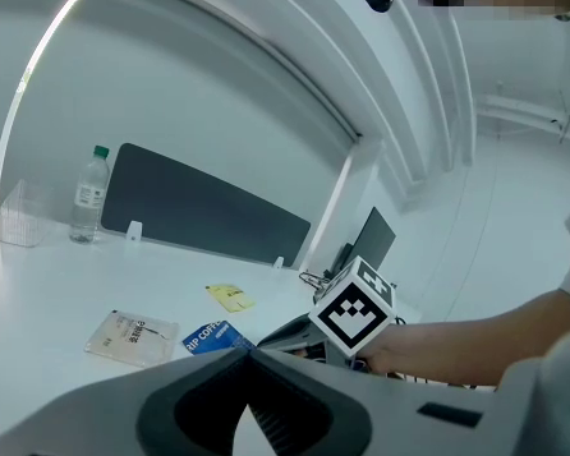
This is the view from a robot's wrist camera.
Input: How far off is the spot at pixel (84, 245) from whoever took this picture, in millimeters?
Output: It's about 284 mm away.
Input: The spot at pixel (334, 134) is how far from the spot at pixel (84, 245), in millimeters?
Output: roughly 1410 mm
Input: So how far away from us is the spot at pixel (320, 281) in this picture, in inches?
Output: It's about 37.7 in away.
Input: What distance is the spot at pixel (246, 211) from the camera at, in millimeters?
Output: It's about 661 mm away.
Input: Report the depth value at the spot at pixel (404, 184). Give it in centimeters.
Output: That's 186.8 cm.
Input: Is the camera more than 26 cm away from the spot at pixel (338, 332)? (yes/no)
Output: No
